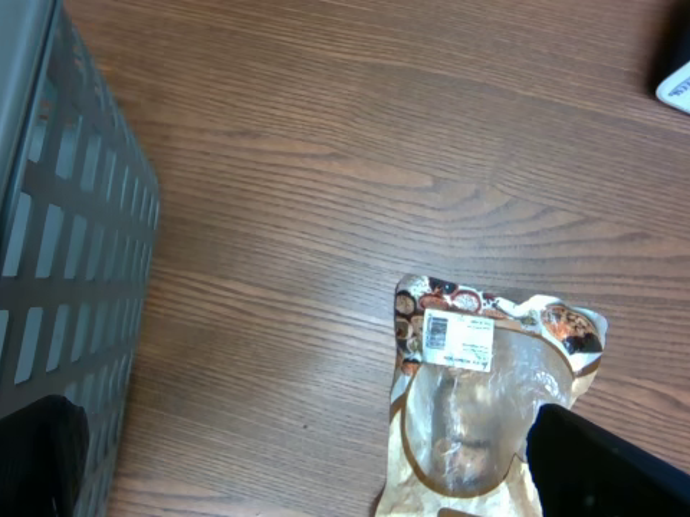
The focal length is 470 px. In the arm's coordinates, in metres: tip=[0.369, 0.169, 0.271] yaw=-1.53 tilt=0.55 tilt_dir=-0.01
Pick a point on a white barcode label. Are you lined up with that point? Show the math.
White barcode label: at (456, 332)
Spot straight below the gripper: (291, 337)
Offset right in the picture ~ 0.119 m
Offset up in the picture ~ 0.006 m
Picture right, in the arm's axes = (cos(yaw), sin(yaw)) = (cos(-1.53), sin(-1.53)) = (0.041, -0.999)
Picture up, in the arm's axes = (-sin(yaw), cos(yaw)) = (0.999, 0.041)
Move = offset right * picture right + offset up * picture up = 0.119 * (0.041, -0.999) + 0.006 * (0.999, 0.041) = (0.011, -0.119) m
New position = tip + move = (0.369, 0.169) + (0.011, -0.119) = (0.380, 0.050) m
Distance to move = sqrt(0.011**2 + (-0.119)**2) = 0.120 m
Lined up (within 0.02 m)? 0.120 >= 0.02, so no
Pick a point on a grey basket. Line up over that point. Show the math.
Grey basket: at (0, 184)
Spot straight below the gripper: (291, 337)
Offset right in the picture ~ -0.068 m
Offset up in the picture ~ 0.051 m
Picture right, in the arm's axes = (cos(yaw), sin(yaw)) = (cos(-1.53), sin(-1.53)) = (0.041, -0.999)
Picture up, in the arm's axes = (-sin(yaw), cos(yaw)) = (0.999, 0.041)
Move = offset right * picture right + offset up * picture up = -0.068 * (0.041, -0.999) + 0.051 * (0.999, 0.041) = (0.048, 0.070) m
New position = tip + move = (0.369, 0.169) + (0.048, 0.070) = (0.417, 0.239) m
Distance to move = sqrt(0.048**2 + 0.070**2) = 0.085 m
Lined up before the move (within 0.02 m)? 0.085 >= 0.02, so no
